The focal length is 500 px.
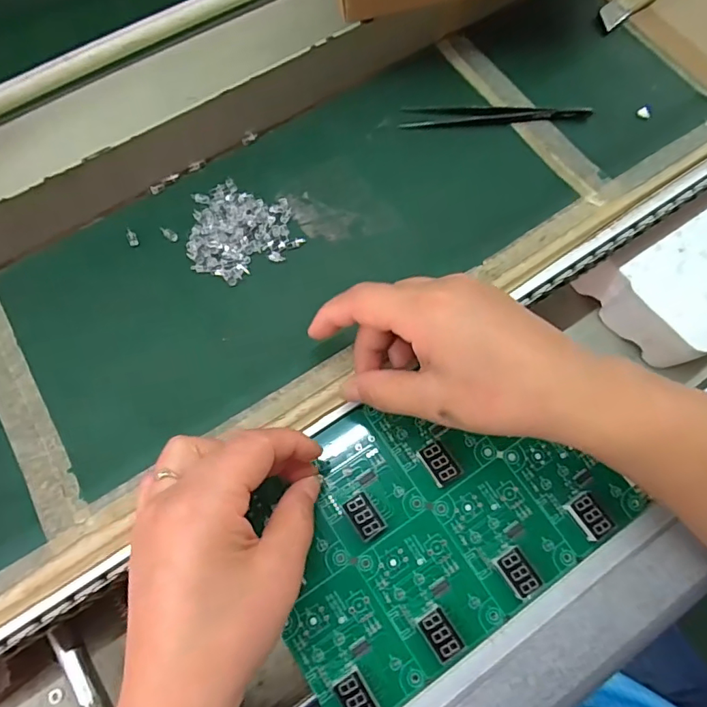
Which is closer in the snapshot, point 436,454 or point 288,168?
point 436,454

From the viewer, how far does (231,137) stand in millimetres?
348

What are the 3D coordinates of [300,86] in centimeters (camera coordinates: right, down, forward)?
(-3.6, -18.0, 34.4)

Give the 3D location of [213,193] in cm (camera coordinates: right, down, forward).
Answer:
(-9.4, -10.6, 34.0)

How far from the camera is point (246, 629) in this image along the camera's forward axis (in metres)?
0.19

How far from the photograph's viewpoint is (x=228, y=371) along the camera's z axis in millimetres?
296

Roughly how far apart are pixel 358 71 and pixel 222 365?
23.4cm

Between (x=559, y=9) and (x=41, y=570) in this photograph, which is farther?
(x=559, y=9)

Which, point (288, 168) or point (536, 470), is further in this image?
point (288, 168)

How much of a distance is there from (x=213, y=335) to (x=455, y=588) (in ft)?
0.65

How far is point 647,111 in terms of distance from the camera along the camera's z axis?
1.197 feet

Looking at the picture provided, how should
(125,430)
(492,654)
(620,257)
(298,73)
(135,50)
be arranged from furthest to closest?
1. (135,50)
2. (620,257)
3. (298,73)
4. (125,430)
5. (492,654)

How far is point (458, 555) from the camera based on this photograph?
27.2 cm

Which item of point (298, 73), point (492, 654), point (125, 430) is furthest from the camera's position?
point (298, 73)

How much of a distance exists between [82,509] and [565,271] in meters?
0.33

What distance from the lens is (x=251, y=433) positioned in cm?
22.4

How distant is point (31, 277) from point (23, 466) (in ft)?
0.40

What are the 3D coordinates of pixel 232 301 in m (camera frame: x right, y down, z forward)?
(-0.075, -0.032, 0.313)

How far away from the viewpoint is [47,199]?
309 millimetres

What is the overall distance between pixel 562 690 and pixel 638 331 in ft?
0.92

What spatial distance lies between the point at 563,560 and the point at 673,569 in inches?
2.15

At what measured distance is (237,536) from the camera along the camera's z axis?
208 mm

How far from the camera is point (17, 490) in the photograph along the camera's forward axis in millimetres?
274
